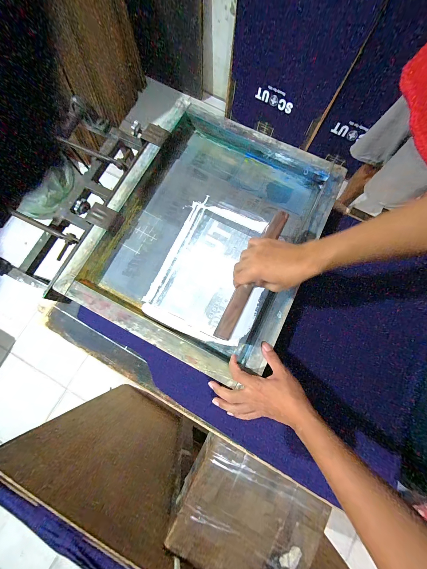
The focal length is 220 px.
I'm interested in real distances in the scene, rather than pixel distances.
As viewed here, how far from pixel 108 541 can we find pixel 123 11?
85.38 inches

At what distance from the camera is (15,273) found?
53.6 centimetres

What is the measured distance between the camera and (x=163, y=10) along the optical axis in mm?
1187

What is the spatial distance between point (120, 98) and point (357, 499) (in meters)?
2.236

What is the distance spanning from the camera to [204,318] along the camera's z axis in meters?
0.494

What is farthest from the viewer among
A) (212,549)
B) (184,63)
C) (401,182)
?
(184,63)

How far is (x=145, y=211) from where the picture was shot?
0.545m

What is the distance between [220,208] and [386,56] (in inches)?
53.52

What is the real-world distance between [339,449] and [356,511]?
0.204 feet

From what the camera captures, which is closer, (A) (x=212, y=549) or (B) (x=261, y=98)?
(A) (x=212, y=549)

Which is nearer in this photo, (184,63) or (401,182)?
(401,182)

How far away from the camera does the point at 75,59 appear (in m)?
1.327

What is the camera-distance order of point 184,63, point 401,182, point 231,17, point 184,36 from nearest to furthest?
point 401,182
point 231,17
point 184,36
point 184,63

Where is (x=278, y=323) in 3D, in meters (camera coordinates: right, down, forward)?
(0.134, 0.080, 0.452)

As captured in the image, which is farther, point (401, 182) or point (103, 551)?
point (401, 182)

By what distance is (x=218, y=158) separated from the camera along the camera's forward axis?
0.585 metres

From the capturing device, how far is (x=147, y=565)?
15.75 inches

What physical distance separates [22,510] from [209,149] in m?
0.869

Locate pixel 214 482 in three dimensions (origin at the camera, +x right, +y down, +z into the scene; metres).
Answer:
(0.001, 0.418, 0.465)

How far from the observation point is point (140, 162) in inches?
21.02

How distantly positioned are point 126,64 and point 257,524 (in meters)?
2.273

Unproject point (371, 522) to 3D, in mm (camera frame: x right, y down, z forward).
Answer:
(187, 281, 261)

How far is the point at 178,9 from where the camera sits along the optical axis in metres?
1.172
